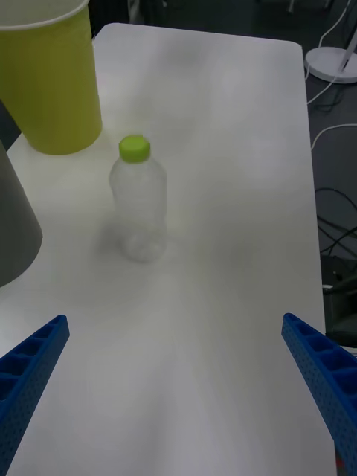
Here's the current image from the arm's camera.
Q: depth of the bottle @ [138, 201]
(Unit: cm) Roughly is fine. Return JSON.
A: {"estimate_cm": 33}
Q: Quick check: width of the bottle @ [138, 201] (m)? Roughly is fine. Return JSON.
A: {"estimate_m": 0.06}
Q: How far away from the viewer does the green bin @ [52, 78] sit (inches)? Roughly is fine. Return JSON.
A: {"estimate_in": 18}
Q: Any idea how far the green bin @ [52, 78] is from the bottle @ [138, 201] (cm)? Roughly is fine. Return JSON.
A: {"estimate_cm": 28}
